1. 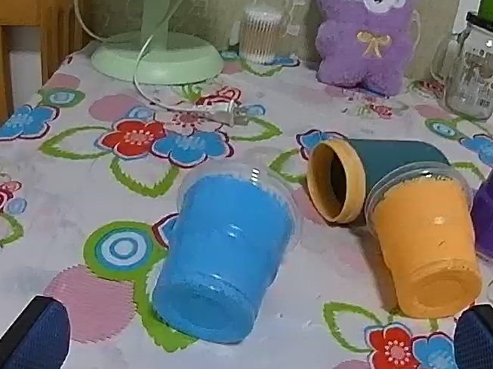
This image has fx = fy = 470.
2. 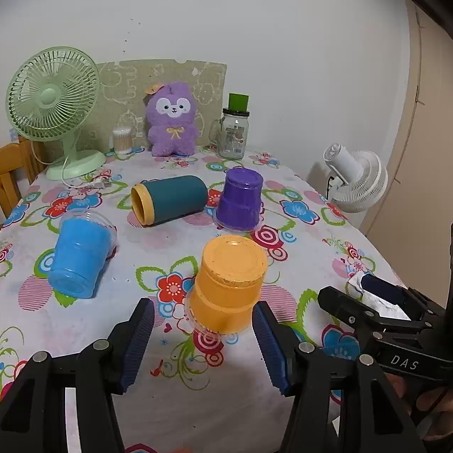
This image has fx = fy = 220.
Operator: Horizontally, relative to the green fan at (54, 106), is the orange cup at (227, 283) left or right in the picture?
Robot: Right
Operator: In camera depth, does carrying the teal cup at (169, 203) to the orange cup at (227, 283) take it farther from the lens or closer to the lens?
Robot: Closer
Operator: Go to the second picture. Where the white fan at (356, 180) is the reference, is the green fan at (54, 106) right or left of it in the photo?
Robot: Left
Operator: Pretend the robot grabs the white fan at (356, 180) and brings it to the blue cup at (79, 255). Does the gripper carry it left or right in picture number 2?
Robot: Left
